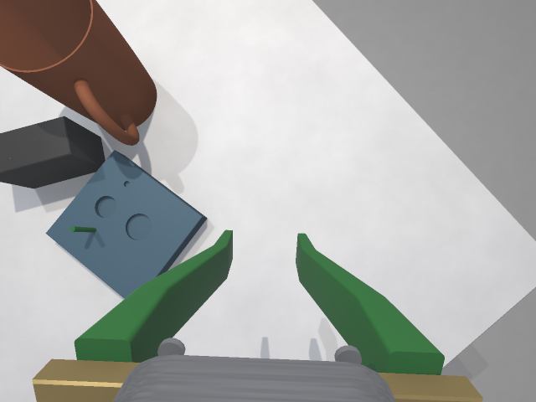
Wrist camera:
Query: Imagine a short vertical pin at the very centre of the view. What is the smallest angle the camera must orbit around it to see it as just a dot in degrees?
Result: 8
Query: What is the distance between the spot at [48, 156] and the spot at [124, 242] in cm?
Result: 10
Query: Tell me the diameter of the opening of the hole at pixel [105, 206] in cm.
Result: 2
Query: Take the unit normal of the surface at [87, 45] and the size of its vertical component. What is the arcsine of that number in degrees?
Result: 1
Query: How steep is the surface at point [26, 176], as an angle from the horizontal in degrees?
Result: 90
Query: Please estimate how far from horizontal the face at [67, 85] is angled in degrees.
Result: 90
